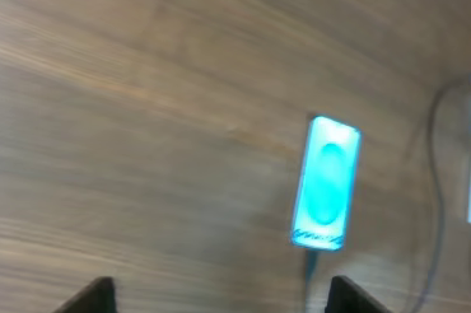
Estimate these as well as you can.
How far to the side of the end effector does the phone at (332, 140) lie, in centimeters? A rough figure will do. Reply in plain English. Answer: Just about 12 centimetres right.
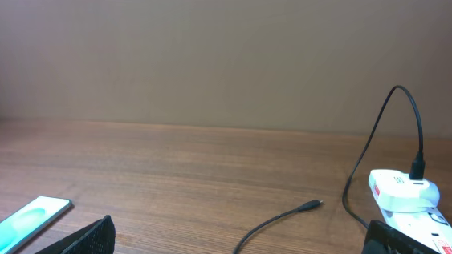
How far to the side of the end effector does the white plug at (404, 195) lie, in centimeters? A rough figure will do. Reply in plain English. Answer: Just about 20 centimetres right.
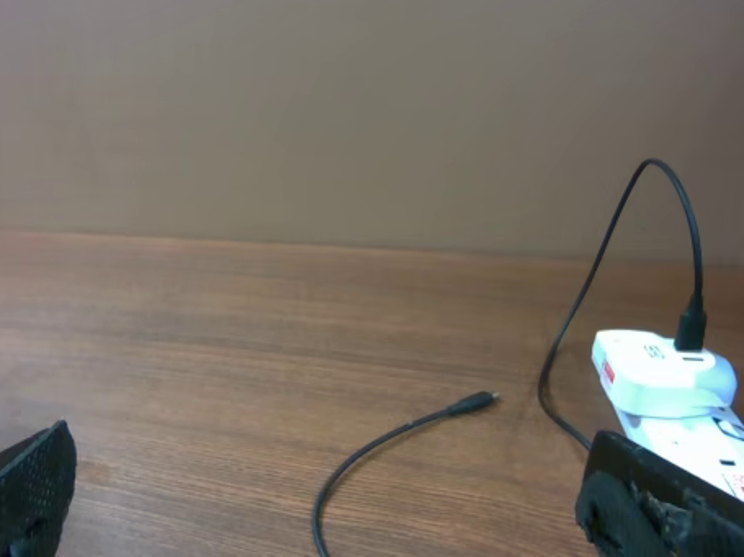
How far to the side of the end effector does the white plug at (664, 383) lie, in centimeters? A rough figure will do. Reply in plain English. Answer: Just about 20 centimetres right.
